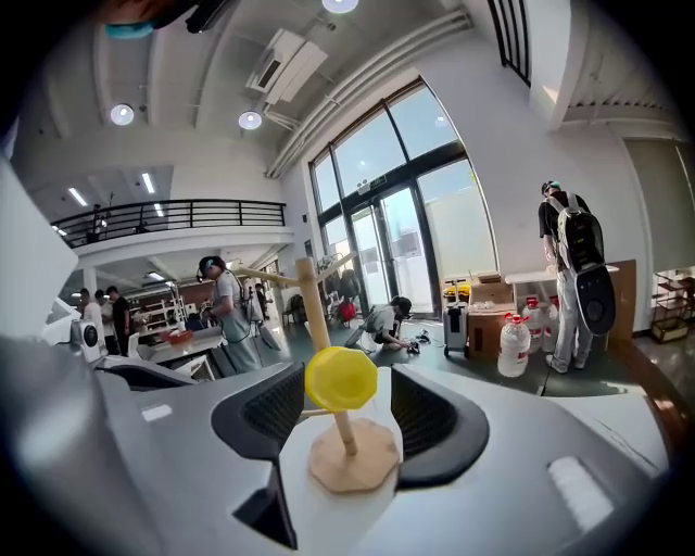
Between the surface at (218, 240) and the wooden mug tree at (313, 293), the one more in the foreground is the wooden mug tree at (313, 293).
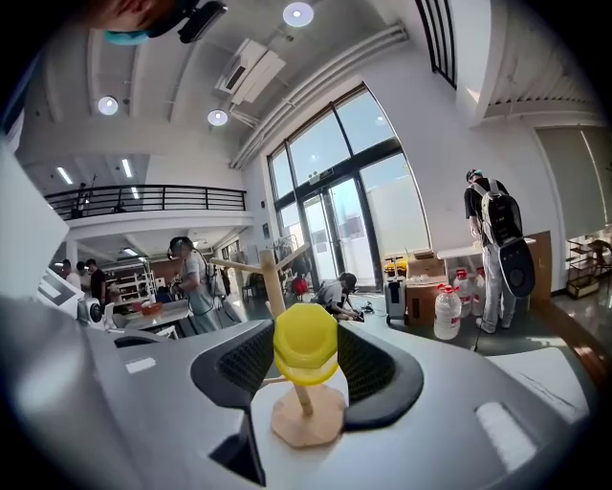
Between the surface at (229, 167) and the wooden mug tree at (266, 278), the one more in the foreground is the wooden mug tree at (266, 278).
